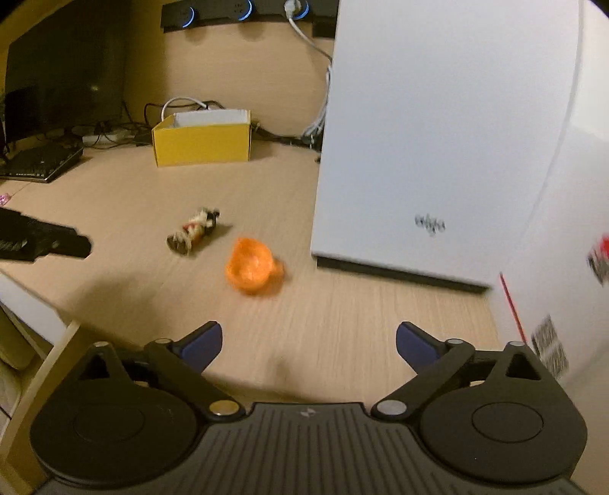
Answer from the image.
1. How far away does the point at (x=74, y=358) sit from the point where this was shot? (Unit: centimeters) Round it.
19 cm or so.
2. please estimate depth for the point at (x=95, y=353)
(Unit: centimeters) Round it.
About 7 cm from the camera.
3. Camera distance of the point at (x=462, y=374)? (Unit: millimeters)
Estimated at 73 mm.
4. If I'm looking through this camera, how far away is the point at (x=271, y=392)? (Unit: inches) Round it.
8 in, roughly.
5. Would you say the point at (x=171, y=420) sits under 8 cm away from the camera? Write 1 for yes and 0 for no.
1
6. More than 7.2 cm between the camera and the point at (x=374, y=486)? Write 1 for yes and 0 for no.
0
